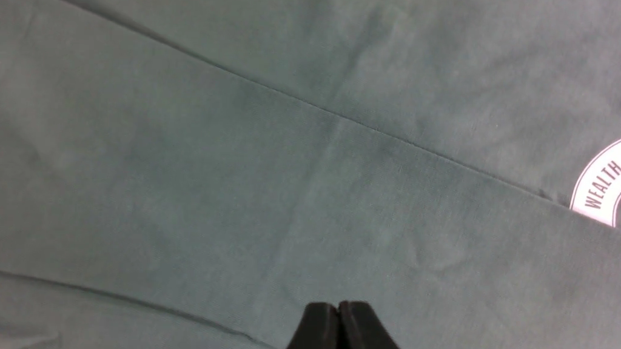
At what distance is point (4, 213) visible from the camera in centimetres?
25.8

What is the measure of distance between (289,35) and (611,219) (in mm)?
171

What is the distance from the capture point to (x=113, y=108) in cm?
26.6

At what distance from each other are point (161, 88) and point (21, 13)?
0.081m

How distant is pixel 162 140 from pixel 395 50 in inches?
4.69

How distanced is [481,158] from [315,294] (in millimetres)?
99

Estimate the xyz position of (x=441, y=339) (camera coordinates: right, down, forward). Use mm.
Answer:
(58, 73, 239)

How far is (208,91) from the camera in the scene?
0.266 metres

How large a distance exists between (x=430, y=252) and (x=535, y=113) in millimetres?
81

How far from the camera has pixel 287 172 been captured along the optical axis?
258 millimetres

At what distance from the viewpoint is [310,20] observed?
0.273 metres

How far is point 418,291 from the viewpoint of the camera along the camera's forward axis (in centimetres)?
24.4

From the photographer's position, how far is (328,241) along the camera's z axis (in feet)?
0.822

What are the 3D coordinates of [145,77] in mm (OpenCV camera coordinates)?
(-79, -46, 268)

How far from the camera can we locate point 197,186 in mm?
258

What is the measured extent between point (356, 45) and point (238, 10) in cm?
6.0

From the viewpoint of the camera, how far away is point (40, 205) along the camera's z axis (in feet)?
0.847

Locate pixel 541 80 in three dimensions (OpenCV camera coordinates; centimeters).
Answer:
(10.8, -4.4, 25.9)
